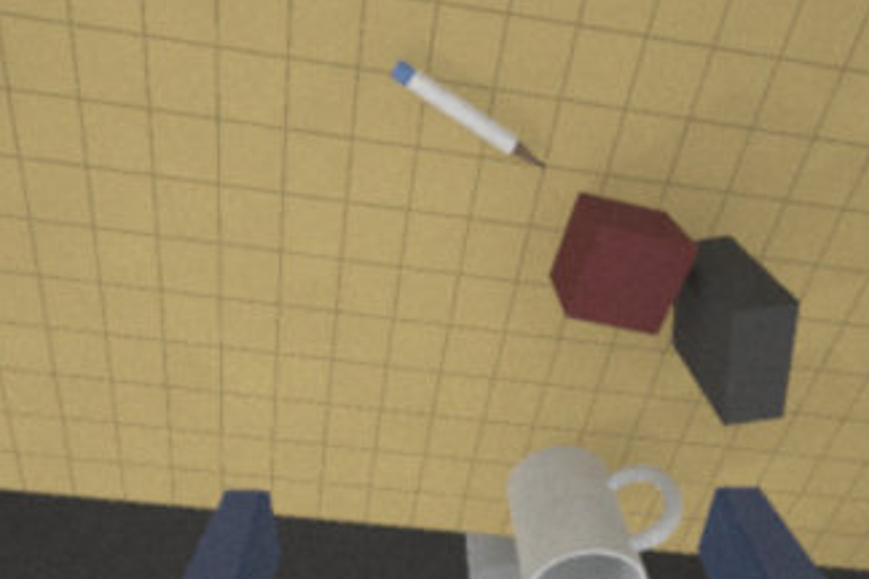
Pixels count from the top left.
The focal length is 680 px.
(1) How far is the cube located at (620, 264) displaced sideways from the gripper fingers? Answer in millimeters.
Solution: right by 82 millimetres
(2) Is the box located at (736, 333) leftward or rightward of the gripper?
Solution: right
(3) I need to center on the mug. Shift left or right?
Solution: right
